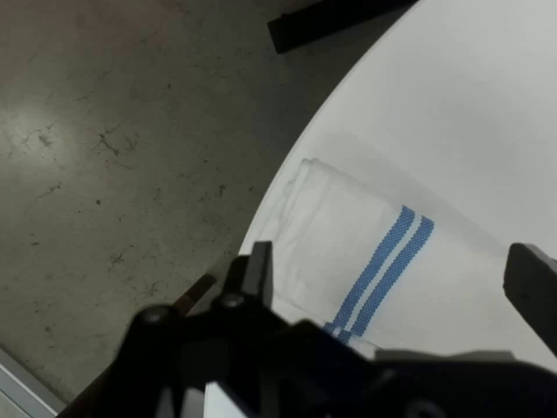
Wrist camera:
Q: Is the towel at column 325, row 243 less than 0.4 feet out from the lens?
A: no
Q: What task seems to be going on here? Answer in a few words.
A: Picking up or folding a cloth
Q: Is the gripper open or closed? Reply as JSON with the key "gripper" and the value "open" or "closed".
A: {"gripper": "open"}
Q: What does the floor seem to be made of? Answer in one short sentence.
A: The floor seems to be made of concrete.
